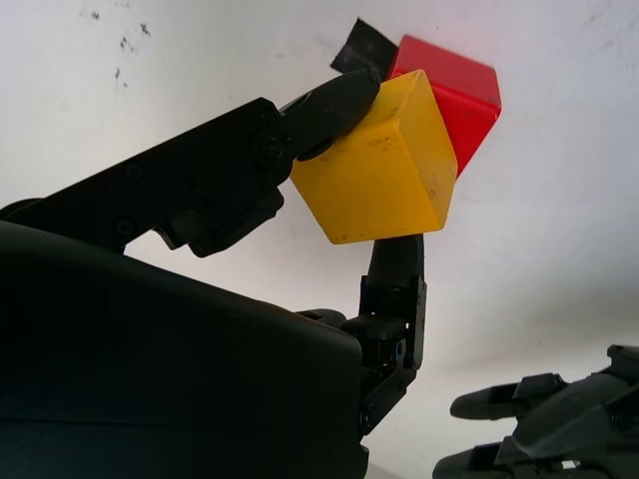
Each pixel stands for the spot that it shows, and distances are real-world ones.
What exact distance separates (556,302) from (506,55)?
201mm

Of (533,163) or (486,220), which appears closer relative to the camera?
(533,163)

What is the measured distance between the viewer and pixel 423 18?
0.618 ft

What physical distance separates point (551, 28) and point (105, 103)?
0.904 ft

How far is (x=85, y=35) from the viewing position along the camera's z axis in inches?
9.40

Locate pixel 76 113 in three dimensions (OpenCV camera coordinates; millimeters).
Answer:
(-185, -94, 286)

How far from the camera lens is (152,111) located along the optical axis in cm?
26.8

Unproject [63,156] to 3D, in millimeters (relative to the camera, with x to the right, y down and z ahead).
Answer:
(-220, -70, 323)

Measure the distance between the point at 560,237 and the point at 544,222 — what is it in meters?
0.017

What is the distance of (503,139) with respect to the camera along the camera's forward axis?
22.1 cm

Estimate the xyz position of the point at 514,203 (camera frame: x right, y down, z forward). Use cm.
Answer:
(11.9, -2.4, 24.9)

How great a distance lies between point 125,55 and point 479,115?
21.4cm

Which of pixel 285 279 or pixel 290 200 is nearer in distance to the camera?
pixel 290 200

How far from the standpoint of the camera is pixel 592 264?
26.8 centimetres

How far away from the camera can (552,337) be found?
335 mm

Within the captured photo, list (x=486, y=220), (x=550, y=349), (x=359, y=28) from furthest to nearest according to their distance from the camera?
(x=550, y=349), (x=486, y=220), (x=359, y=28)

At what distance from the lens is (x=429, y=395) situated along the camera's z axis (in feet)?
1.550

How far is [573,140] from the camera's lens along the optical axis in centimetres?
21.2

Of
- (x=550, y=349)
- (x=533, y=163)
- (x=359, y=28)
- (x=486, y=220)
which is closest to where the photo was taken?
(x=359, y=28)

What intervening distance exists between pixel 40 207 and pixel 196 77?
0.204 metres

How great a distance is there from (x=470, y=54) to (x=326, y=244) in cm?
17.6

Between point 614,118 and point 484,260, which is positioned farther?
point 484,260

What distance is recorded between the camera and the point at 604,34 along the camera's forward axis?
0.175 m
